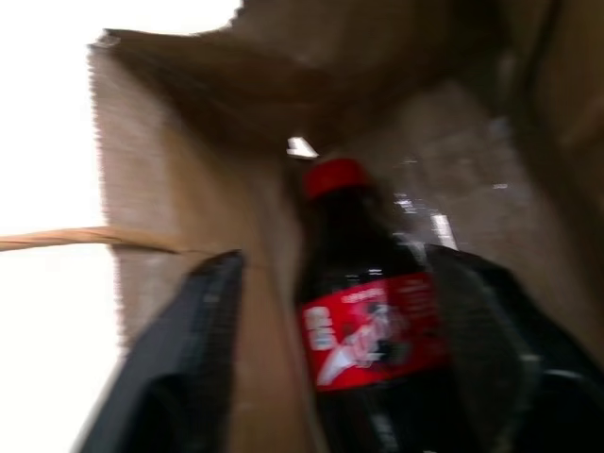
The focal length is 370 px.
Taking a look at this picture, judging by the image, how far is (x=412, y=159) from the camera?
0.521 feet

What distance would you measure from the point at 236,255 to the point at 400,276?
0.199 feet

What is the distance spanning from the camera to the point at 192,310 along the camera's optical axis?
6.9 cm

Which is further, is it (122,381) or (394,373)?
(394,373)

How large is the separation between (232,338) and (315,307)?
5.6 centimetres

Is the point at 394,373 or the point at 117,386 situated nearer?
the point at 117,386

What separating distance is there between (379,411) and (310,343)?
0.033 meters

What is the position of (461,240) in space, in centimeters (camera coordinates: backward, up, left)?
(-14.4, -0.5, -6.4)

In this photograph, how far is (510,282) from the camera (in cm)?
7.3

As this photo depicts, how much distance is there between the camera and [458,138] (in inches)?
5.90

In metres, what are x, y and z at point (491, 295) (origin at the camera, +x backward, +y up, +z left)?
(-0.071, -0.013, -0.037)

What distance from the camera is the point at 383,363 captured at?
0.387 ft

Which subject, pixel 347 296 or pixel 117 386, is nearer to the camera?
pixel 117 386

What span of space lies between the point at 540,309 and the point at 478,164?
9.1cm

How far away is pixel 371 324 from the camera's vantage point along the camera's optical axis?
122 millimetres

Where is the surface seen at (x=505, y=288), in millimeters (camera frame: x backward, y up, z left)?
(-72, -12, -41)

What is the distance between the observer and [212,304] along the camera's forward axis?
7.0cm

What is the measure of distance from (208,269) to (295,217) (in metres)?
0.083

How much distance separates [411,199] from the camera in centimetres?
15.7

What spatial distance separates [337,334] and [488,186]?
0.081 m

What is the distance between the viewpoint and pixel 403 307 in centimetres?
12.0
